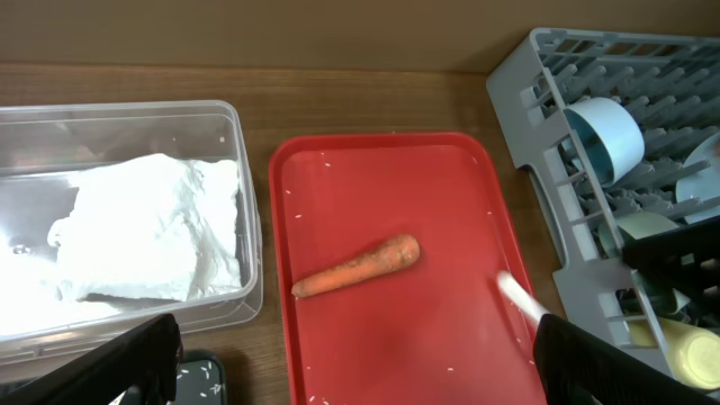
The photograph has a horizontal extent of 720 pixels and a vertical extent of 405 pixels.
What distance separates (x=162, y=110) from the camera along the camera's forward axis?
13.10 inches

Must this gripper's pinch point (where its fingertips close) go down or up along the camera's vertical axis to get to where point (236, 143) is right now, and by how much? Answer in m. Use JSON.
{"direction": "up", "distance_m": 0.088}

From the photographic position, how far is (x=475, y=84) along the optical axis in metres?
0.571

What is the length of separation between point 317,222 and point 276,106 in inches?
6.56

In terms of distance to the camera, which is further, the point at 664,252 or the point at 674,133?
the point at 674,133

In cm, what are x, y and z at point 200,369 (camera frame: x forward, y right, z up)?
(34.7, -15.4, -15.9)

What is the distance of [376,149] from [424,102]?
117 mm

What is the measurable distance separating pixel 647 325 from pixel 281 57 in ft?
1.715

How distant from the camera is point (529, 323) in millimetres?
442

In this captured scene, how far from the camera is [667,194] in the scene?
0.552m

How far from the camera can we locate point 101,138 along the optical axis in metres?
0.345

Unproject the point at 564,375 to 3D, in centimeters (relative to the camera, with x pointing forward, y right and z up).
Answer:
(8.2, 4.6, -3.9)

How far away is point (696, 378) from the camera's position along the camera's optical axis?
0.351 metres

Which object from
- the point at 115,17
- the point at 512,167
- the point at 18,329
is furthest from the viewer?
the point at 512,167

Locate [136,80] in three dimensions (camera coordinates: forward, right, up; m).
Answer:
(0.445, -0.276, 0.152)

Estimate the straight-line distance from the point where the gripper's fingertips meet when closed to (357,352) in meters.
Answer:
0.316

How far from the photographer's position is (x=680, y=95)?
2.014 ft

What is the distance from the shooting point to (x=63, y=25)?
1.265ft

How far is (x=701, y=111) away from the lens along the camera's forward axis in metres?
0.567

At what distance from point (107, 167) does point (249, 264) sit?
16.6cm

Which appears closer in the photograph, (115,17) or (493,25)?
(115,17)

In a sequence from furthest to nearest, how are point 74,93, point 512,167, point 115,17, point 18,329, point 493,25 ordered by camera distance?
point 512,167
point 493,25
point 74,93
point 115,17
point 18,329

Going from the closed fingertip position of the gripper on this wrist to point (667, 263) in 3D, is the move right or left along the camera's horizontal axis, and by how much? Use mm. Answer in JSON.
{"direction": "right", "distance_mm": 241}

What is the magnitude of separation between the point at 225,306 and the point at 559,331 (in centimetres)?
34.6

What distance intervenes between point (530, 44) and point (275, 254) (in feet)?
1.411

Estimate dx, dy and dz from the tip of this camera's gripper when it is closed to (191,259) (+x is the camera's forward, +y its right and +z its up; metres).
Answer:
(0.237, -0.154, -0.017)

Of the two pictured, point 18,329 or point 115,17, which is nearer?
point 18,329
